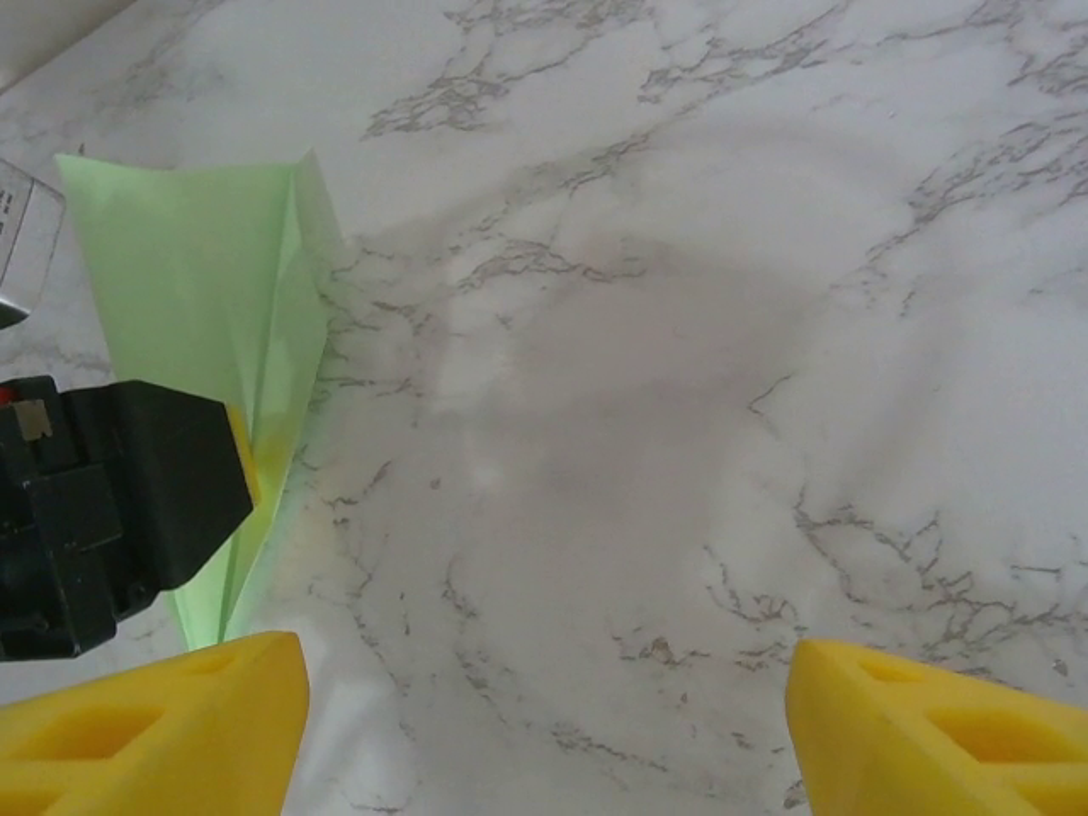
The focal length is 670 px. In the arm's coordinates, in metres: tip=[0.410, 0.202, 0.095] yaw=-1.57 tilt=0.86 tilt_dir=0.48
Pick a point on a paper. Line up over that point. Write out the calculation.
Paper: pixel (243, 318)
Spot straight below the gripper: (705, 654)
Gap right in the image: about -0.165 m
Gap up in the image: about 0.117 m
Image right, in the arm's axes = (cos(yaw), sin(yaw)) = (cos(-1.57), sin(-1.57)) = (0.001, -1.000)
Image up, in the arm's axes = (-sin(yaw), cos(yaw)) = (1.000, 0.001)
Move = gap right * image right + gap up * image up = -0.165 * (0.001, -1.000) + 0.117 * (1.000, 0.001) = (0.117, 0.165) m
Target = tip + move = (0.410, 0.202) + (0.117, 0.165) = (0.527, 0.367) m
Length of the move = sqrt(0.117^2 + 0.165^2) = 0.202 m
Already lined up (within 0.02 m)? 0.202 >= 0.02, so no
